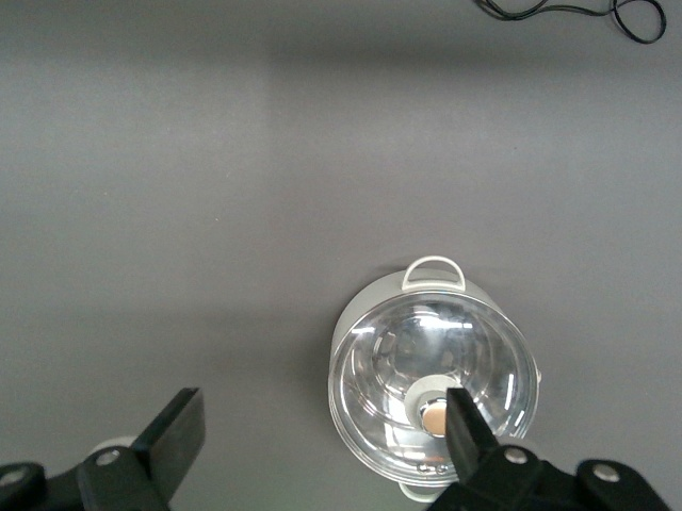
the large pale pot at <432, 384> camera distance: 43 centimetres.
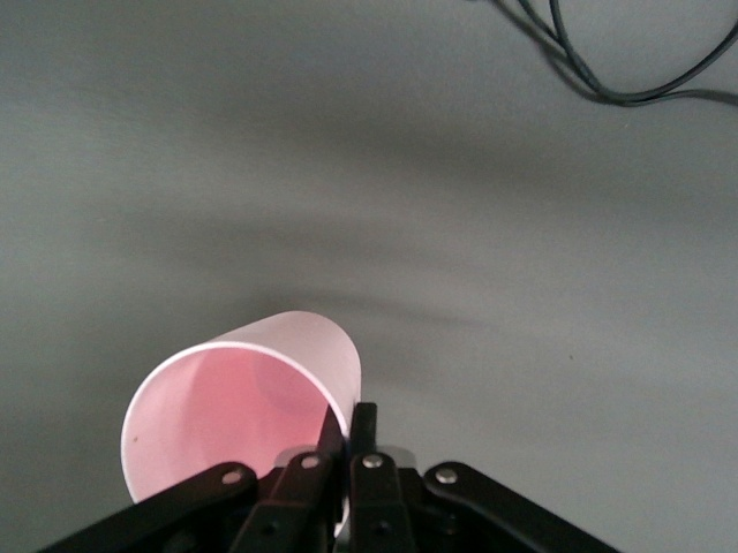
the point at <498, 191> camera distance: 28 centimetres.
